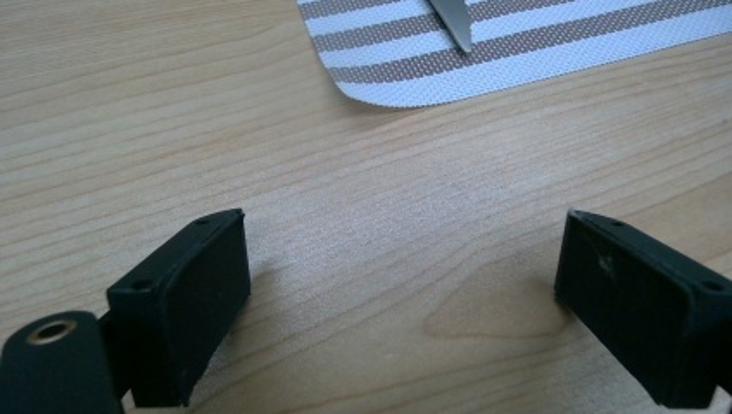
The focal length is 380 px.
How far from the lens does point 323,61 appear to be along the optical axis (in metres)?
0.140

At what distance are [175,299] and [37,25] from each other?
0.535 ft

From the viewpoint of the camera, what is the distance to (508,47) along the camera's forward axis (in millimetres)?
146

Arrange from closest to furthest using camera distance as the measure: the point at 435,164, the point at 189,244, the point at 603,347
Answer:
the point at 189,244
the point at 603,347
the point at 435,164

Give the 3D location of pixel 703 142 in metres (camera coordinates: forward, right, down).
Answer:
(0.127, 0.115, -0.022)

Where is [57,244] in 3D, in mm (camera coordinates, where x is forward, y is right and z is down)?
(108, -90, 11)

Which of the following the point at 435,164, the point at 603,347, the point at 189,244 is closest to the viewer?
the point at 189,244

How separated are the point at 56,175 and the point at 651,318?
0.530ft

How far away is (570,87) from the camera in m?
0.137

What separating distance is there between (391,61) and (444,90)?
0.078 feet

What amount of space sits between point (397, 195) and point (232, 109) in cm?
6.7

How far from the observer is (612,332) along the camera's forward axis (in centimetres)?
7.4

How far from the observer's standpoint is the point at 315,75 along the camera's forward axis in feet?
0.458

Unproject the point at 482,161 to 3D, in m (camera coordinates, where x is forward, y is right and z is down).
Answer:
(0.122, 0.038, -0.015)

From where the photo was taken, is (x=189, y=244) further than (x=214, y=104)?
No

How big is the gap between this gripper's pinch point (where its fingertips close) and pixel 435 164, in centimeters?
2.6

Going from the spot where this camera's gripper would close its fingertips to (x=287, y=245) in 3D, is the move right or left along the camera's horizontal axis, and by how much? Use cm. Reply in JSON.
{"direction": "left", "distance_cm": 3.2}

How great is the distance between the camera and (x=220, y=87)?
0.137 meters

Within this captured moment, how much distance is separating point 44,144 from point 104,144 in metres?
0.020

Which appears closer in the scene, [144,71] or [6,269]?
[6,269]

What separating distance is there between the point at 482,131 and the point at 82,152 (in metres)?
0.134

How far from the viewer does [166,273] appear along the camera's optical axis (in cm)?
6.3

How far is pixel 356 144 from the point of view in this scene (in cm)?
12.5

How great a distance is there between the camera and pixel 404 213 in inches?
4.47

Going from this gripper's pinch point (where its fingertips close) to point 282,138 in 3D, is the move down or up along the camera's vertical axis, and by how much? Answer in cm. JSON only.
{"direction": "up", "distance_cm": 3.1}

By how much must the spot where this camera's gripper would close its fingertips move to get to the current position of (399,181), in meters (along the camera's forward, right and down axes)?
(0.005, 0.001, -0.016)
